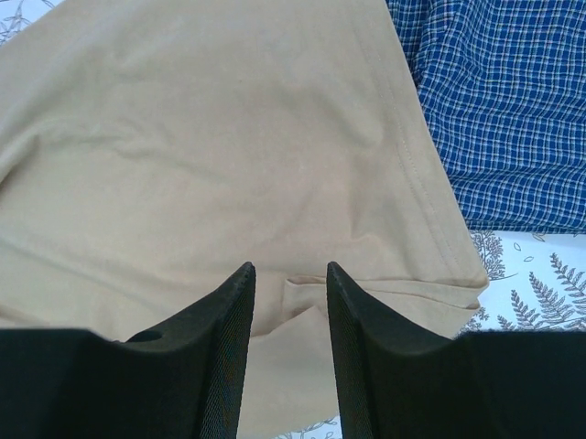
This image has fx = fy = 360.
Prompt: the camera and the spot at (301,100) less than 10 cm apart?
Options: No | Yes
Response: No

Prompt: Work out how far the spot at (467,209) is from the camera's viewpoint.
Options: 22.6 cm | 12.3 cm
Response: 22.6 cm

Prompt: How far off is the spot at (561,128) from whoever took this picture?
Options: 11.1 cm | 42.0 cm | 21.6 cm
Response: 21.6 cm

Prompt: Which of these is closer to the viewer: the spot at (349,358) or the spot at (489,290)?
Options: the spot at (349,358) | the spot at (489,290)
Response: the spot at (349,358)

Prompt: What distance is the spot at (504,50) from the camera at?
Options: 43.1 cm | 21.6 cm
Response: 21.6 cm

Prompt: What is the depth value of the spot at (133,179)?
Options: 37.6 cm | 26.0 cm
Response: 26.0 cm

